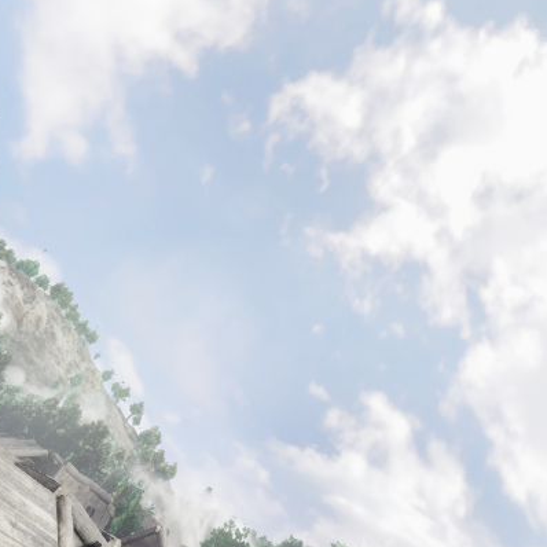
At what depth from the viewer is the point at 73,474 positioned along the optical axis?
2678 cm

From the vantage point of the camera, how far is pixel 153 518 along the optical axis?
155 ft

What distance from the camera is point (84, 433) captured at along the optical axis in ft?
255

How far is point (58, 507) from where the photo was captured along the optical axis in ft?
29.3

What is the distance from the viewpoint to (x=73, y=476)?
87.9ft

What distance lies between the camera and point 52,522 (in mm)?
8450
